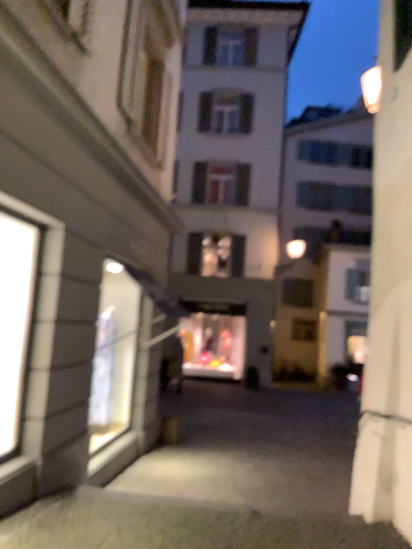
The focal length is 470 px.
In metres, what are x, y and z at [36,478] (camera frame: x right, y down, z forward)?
(-1.37, 1.71, 3.79)

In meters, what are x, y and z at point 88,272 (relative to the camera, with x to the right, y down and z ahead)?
(-1.14, 0.04, 4.52)

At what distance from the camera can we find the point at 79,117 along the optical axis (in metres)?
3.93

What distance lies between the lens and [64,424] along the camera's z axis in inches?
164

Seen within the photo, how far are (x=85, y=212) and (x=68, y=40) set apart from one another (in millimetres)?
1467

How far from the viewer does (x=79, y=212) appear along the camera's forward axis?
167 inches

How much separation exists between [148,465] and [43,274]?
227 cm

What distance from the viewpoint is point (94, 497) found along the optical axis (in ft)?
12.4

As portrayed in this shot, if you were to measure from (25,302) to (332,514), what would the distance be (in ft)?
10.3

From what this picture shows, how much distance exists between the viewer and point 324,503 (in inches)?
159

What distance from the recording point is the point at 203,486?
13.7ft

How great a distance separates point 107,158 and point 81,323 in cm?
169

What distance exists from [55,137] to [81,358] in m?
2.01

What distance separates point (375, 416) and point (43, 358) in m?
2.96

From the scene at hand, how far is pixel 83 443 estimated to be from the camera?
4.37 meters

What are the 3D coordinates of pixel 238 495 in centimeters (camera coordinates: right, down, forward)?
(29, 198, 405)

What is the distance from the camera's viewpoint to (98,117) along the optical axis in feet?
15.1

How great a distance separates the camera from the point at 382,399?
4.16 meters
